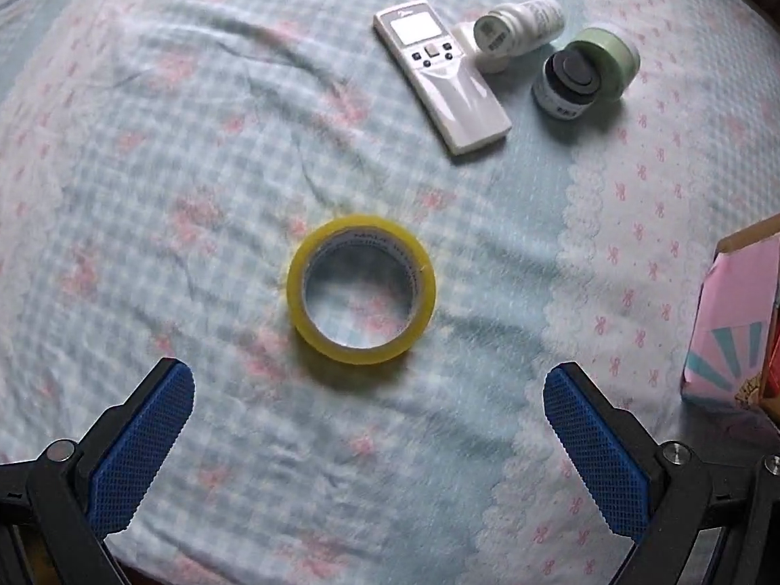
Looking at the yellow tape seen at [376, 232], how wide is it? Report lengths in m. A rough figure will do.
0.09 meters
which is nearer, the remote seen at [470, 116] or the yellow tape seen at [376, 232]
the yellow tape
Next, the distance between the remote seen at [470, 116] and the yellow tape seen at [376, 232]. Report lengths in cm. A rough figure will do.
13 centimeters
